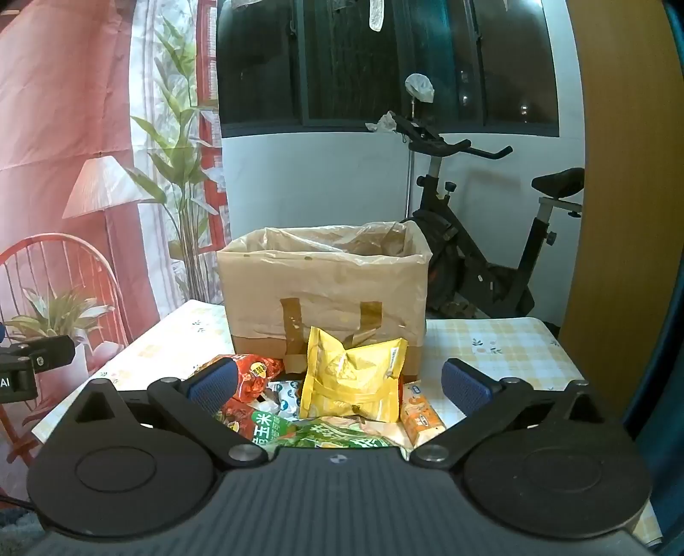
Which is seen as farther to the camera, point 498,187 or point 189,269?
point 498,187

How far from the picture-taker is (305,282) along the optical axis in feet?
1.37

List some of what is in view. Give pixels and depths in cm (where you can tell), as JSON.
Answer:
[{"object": "exercise bike", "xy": [479, 257], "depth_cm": 128.3}, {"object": "dark window", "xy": [385, 64]}]

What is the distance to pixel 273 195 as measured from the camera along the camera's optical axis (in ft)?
4.52

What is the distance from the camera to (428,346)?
1.911 ft

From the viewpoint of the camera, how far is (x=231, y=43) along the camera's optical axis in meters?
1.18

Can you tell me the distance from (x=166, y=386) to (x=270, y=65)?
1730mm

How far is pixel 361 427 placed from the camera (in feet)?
1.24

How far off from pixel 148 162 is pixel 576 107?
1552 mm

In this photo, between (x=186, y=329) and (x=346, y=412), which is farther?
(x=186, y=329)

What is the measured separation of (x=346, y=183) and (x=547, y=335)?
1262mm

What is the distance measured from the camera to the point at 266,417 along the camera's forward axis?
0.33 meters

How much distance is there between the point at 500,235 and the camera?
142.1cm

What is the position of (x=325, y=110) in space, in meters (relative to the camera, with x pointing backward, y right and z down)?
(-1.543, -0.073, -0.933)

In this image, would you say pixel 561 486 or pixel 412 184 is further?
pixel 412 184

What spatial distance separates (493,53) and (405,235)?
1484 millimetres

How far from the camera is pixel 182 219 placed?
32.28 inches

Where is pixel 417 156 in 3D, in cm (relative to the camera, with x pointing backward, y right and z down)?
(-175.8, 47.2, -76.0)
